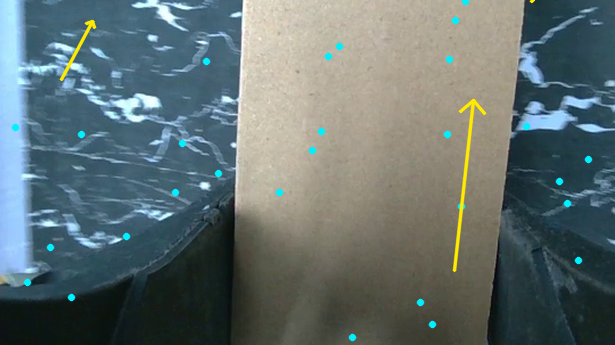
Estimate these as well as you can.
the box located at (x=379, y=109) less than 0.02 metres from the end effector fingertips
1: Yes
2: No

2

